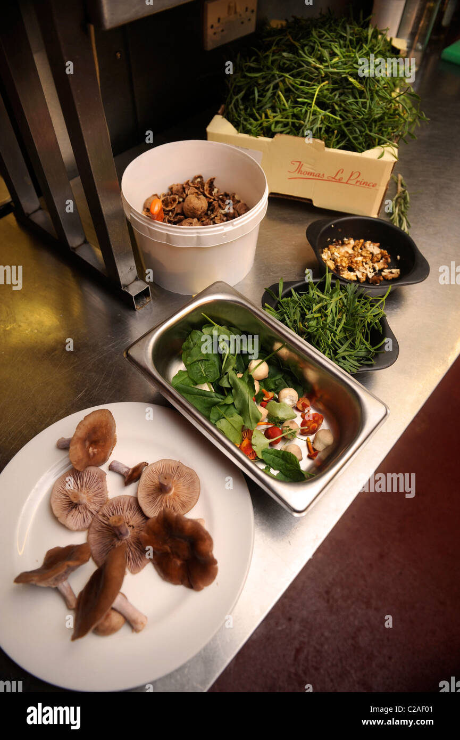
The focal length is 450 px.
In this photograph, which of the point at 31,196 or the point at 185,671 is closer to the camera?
the point at 185,671

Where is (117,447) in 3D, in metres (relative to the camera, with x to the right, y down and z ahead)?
(-0.19, 0.13, 0.78)

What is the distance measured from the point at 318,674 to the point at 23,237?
1.51 metres

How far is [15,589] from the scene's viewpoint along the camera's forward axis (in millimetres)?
639

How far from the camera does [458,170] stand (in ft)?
4.42

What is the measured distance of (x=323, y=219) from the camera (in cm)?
104

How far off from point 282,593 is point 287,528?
98 mm

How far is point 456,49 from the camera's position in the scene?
168cm

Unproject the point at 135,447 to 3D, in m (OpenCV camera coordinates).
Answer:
(-0.16, 0.13, 0.78)

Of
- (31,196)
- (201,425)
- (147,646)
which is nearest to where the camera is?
(147,646)

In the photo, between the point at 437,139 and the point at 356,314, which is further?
the point at 437,139

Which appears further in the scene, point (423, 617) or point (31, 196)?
point (423, 617)

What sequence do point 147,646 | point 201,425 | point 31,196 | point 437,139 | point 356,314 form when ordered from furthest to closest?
point 437,139 > point 31,196 > point 356,314 > point 201,425 > point 147,646

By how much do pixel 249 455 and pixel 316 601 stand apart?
0.97 metres

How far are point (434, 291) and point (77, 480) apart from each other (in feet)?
2.92

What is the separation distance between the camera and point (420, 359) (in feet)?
3.15

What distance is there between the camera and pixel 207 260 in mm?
943

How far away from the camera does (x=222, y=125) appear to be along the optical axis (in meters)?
1.11

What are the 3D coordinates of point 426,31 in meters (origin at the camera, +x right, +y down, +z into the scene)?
(0.72, -1.24, 1.65)

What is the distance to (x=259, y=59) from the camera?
3.84 feet

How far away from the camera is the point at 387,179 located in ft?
3.52

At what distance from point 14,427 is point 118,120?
0.89 m

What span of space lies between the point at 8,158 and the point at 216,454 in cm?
81
